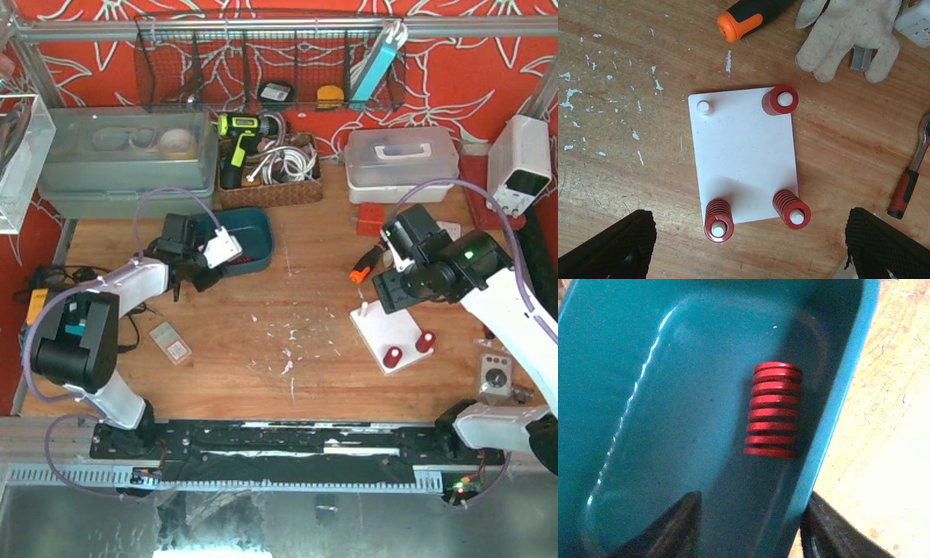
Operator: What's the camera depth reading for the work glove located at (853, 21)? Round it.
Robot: The distance between the lens and the work glove located at (853, 21) is 27 centimetres.
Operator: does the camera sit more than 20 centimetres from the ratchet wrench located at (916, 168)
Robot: Yes.
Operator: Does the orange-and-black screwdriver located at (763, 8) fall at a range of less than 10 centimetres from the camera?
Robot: No.
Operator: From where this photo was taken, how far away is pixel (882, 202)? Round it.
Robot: The z-distance from the camera to pixel (882, 202) is 34 centimetres.
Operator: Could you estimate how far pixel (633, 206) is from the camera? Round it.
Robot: Measured from the camera, pixel (633, 206) is 30 centimetres away.
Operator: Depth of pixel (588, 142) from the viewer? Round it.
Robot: The range from the camera to pixel (588, 142) is 29 centimetres.
